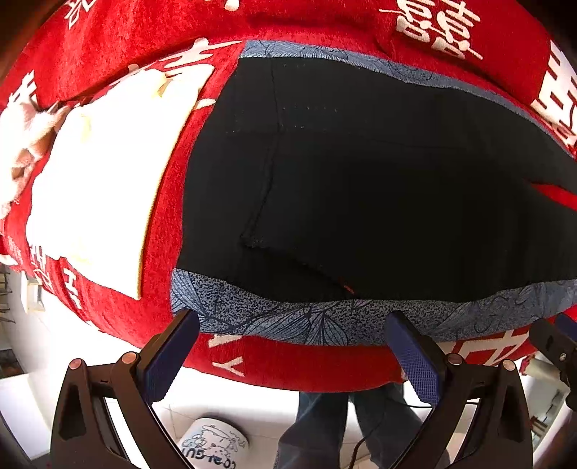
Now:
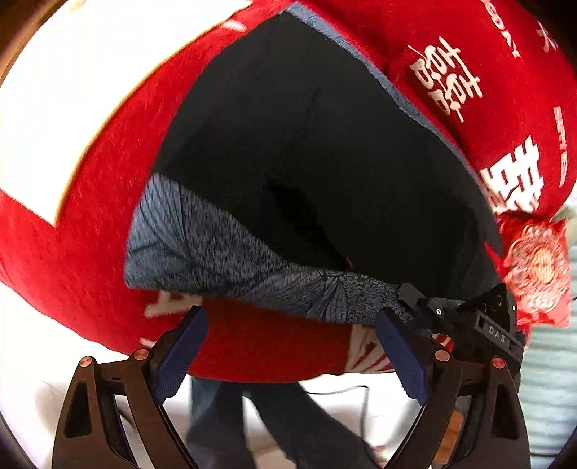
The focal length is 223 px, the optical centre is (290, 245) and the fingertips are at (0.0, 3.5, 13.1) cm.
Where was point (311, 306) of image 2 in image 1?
[307, 336]
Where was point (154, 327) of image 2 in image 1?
[216, 353]
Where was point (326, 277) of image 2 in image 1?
[310, 314]
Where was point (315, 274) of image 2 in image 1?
[299, 313]
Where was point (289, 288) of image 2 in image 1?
[274, 326]
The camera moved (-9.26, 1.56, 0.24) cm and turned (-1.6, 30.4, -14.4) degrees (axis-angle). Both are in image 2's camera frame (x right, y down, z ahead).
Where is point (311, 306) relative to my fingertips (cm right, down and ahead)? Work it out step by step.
In image 1: (307, 336)
Lens distortion: small
Without the rotation = (307, 336) rotated by (1.6, -30.4, 14.4) degrees = (156, 326)
Shift in x = 156 − 311 = -155 px
Pixels from centre = 156 − 290 = -134 px
Depth = (focal length × move right − pixels from centre × move ahead) / shift = (223 × (-9.26) − (-134) × 0.24) / (-155) = (-2064.98 − (-32.16)) / (-155) = -2032.82 / (-155) = 13.1 cm
Right of the camera = (x − centre x) × depth / focal length = (311 − 290) × 13.1 / 223 = 1.2 cm
Down from the camera = (y − centre y) × depth / focal length = (306 − 245) × 13.1 / 223 = 3.6 cm
Offset = (right, down, depth) − fingertips = (1.2, 3.6, 13.1) − (0.0, 3.5, 13.1) = (1.2, 0.1, 0.0) cm
Between the fingers? yes
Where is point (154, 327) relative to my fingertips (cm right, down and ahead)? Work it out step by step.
In image 1: (216, 353)
Lens distortion: large, but it has little effect on this depth
Without the rotation = (216, 353) rotated by (1.6, -30.4, 14.4) degrees = (-4, 344)
Shift in x = -4 − 154 = -158 px
Pixels from centre = -4 − 290 = -294 px
Depth = (focal length × move right − pixels from centre × move ahead) / shift = (223 × (-9.26) − (-294) × 0.24) / (-158) = (-2064.98 − (-70.56)) / (-158) = -1994.42 / (-158) = 12.6 cm
Right of the camera ≈ -9.4 cm
Down from the camera ≈ 5.7 cm
Offset = (right, down, depth) − fingertips = (-9.4, 5.7, 12.6) − (0.0, 3.5, 13.1) = (-9.4, 2.2, -0.5) cm
Between the fingers? no
